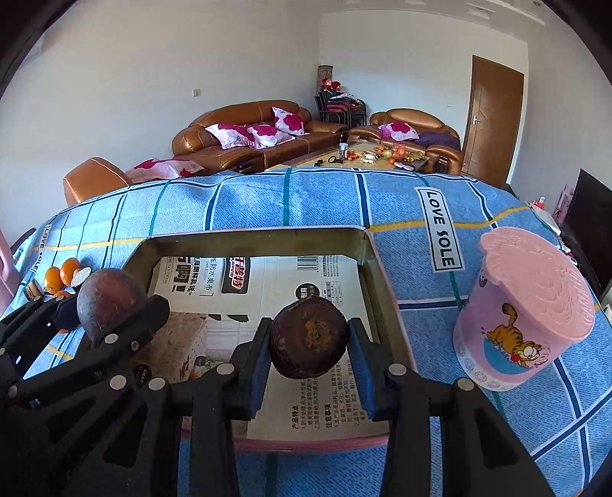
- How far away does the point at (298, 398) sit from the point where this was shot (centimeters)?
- I'd say 12.4 cm.
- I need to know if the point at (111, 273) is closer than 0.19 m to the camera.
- Yes.
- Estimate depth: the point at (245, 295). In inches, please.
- 7.4 in, roughly.
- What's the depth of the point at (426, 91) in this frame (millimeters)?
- I'd estimate 2589 mm.
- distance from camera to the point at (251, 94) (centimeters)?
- The camera is 240.8 cm from the point at (251, 94).
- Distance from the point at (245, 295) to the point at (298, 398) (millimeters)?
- About 95 mm.
